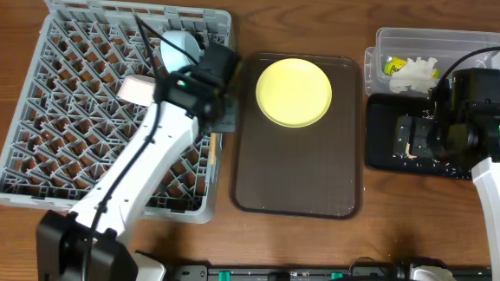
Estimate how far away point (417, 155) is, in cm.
65.3
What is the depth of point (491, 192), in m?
0.46
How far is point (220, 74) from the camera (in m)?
0.59
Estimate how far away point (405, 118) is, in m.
0.68
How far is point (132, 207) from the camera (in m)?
0.44
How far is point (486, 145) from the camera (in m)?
0.47
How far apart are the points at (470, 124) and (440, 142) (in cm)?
11.8
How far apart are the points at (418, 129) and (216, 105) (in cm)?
34.4
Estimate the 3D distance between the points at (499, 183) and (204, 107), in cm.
36.6
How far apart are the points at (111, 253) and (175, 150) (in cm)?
15.0
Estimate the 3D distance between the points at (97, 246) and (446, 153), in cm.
49.9
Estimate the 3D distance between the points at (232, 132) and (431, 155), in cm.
33.6
